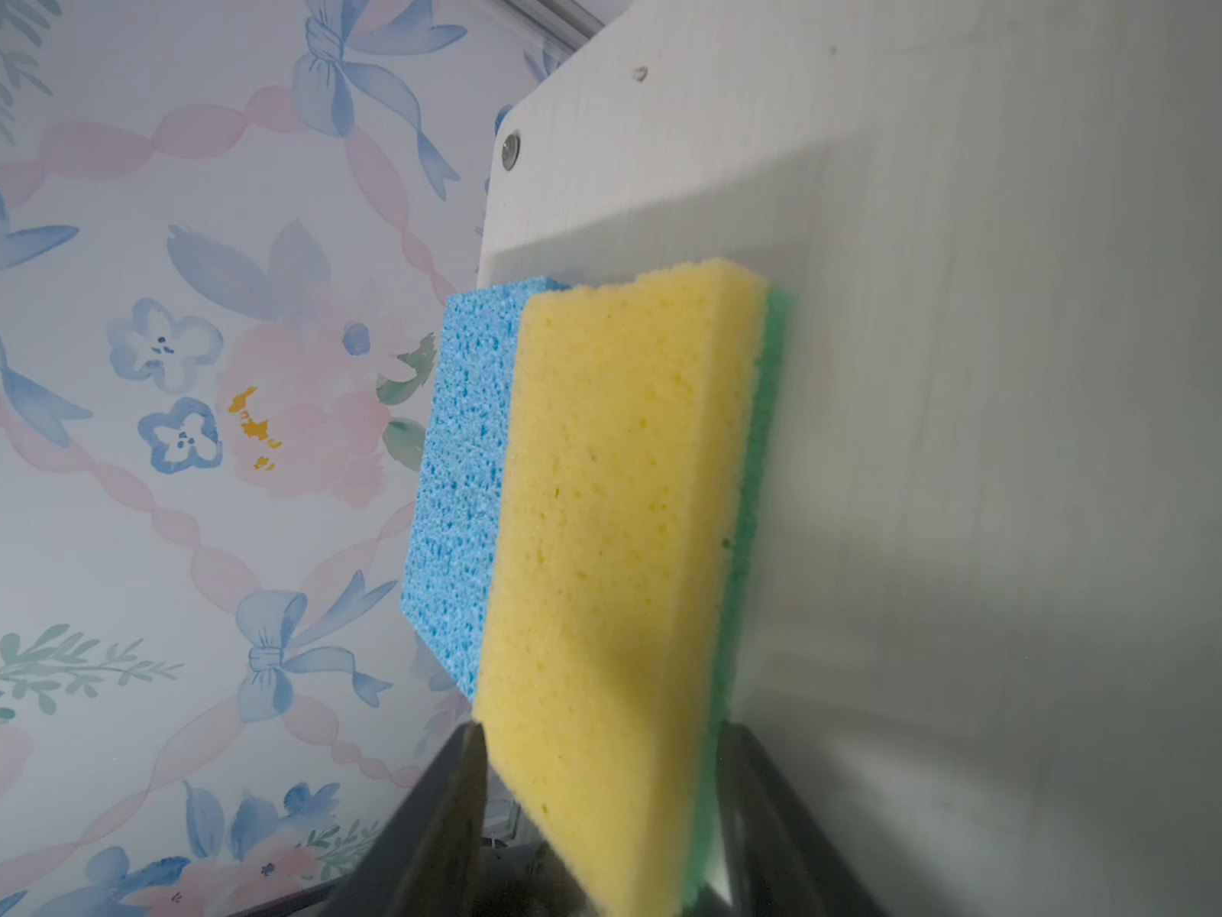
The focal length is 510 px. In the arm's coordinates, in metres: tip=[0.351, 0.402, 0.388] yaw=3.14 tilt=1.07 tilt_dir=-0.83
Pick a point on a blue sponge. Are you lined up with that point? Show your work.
Blue sponge: pixel (457, 510)
Going straight down, the gripper lands at: (698, 731)
Offset right in the image ≈ -0.089 m
Offset up in the image ≈ 0.052 m
Image right, in the arm's axes = (cos(yaw), sin(yaw)) = (cos(3.14), sin(3.14)) = (-1.000, 0.002)
Image up, in the arm's axes = (-sin(yaw), cos(yaw)) = (-0.002, -1.000)
Move = offset right * image right + offset up * image up = -0.089 * (-1.000, 0.002) + 0.052 * (-0.002, -1.000) = (0.089, -0.052) m
New position = tip + move = (0.351, 0.402) + (0.089, -0.052) = (0.440, 0.350) m
Distance to move = sqrt(0.089^2 + (-0.052)^2) = 0.103 m
Lined up (within 0.02 m)? 0.103 >= 0.02, so no
